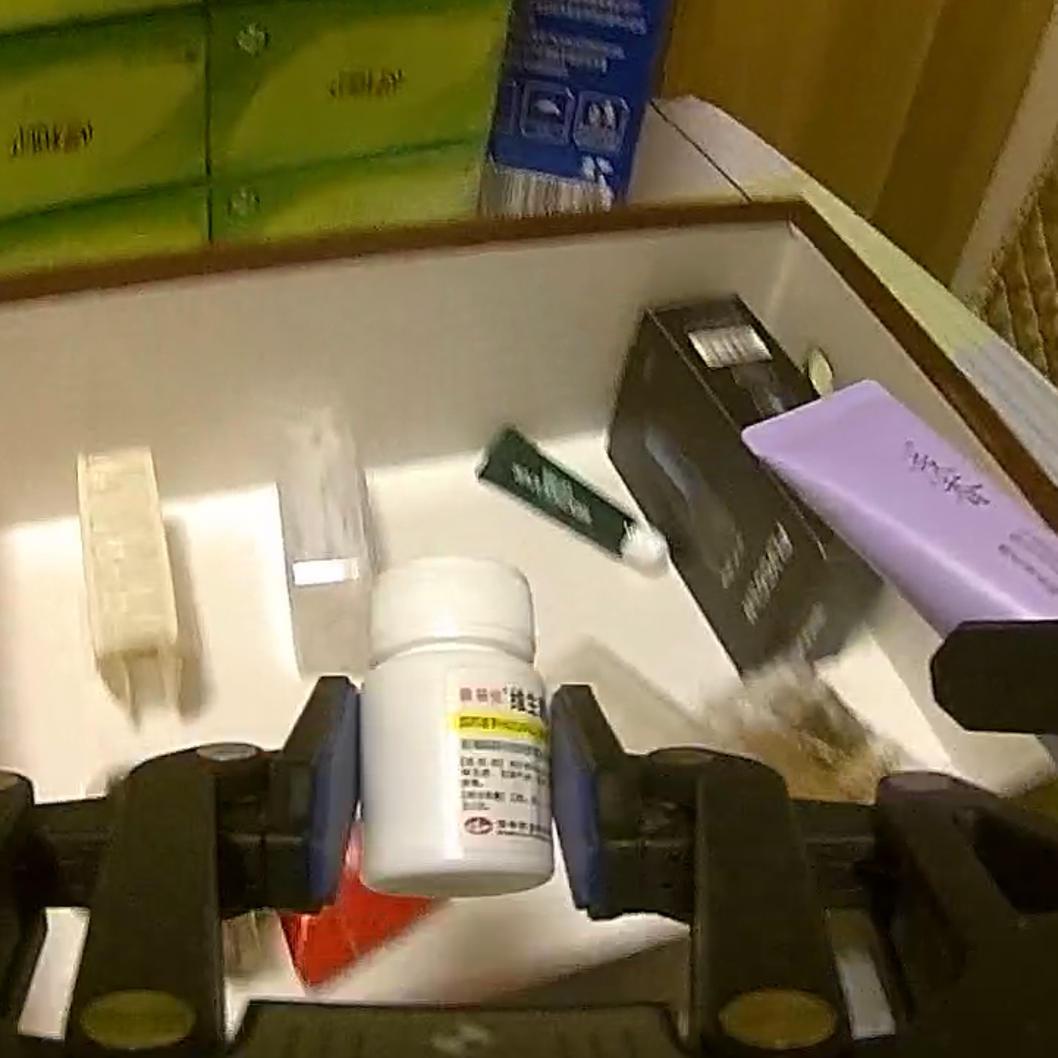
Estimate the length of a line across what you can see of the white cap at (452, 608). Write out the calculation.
Real size ≈ 2.3 cm
Endpoints: (372, 611), (532, 607)
Size in pixels = √((532 − 372)² + (611 − 607)²) = 160 px
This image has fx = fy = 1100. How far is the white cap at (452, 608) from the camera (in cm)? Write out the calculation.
Distance = focal length × real size ÷ size in pixels = 1100 × 2.3 ÷ 160 = 15.8 cm
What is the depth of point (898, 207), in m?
0.969
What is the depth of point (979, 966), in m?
0.061
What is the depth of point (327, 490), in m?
0.359
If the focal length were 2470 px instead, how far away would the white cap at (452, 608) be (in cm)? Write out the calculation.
Distance = focal length × real size ÷ size in pixels = 2470 × 2.3 ÷ 160 = 35.5 cm
